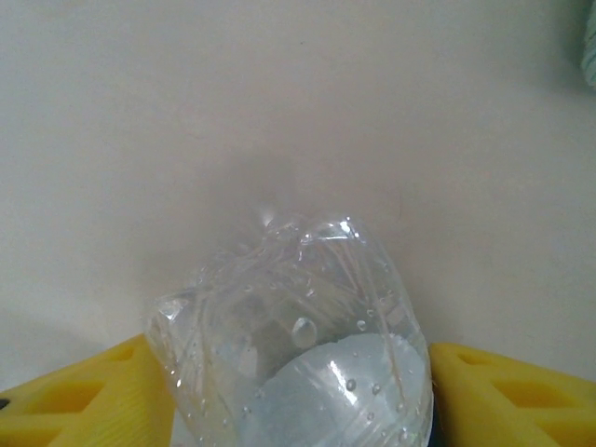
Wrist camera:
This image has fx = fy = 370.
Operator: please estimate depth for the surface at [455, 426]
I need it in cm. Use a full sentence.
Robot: Measured from the camera, the surface at [455, 426] is 8.0 cm away.
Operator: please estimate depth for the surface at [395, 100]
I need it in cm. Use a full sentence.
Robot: Measured from the camera, the surface at [395, 100] is 11.3 cm away.
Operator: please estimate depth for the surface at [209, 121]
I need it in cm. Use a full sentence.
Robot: Measured from the camera, the surface at [209, 121] is 10.6 cm away.
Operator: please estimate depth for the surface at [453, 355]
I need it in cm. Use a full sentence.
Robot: Measured from the camera, the surface at [453, 355] is 8.1 cm away.
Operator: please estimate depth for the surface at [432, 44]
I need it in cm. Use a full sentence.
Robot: Measured from the camera, the surface at [432, 44] is 11.3 cm away.
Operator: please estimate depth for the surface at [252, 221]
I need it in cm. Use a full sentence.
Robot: Measured from the camera, the surface at [252, 221] is 11.0 cm away.
